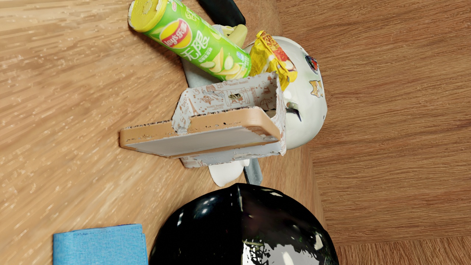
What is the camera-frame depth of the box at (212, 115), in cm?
49.6
